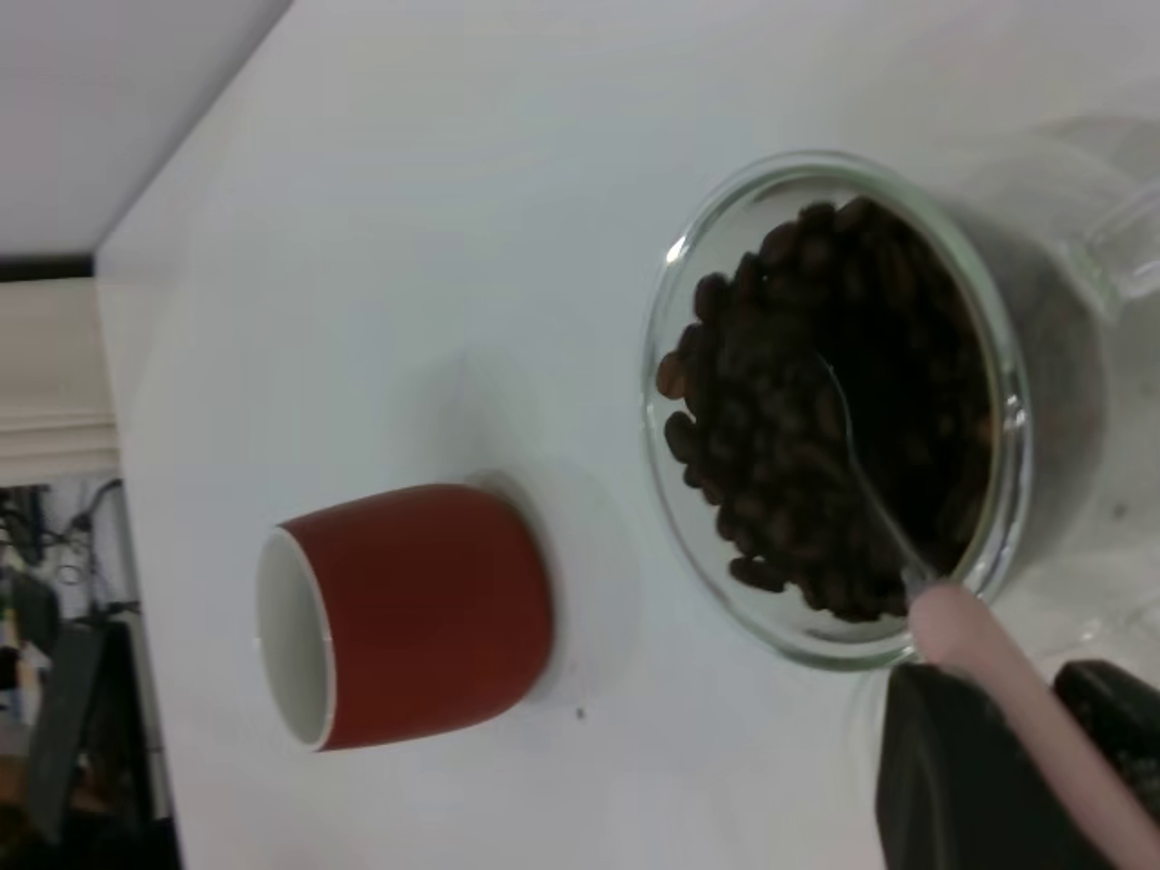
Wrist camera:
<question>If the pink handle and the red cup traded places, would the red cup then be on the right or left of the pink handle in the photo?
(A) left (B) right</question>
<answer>B</answer>
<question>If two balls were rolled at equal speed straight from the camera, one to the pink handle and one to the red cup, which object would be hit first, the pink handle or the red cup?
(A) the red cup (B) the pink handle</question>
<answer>B</answer>
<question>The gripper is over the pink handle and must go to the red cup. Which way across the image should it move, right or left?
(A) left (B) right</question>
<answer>A</answer>
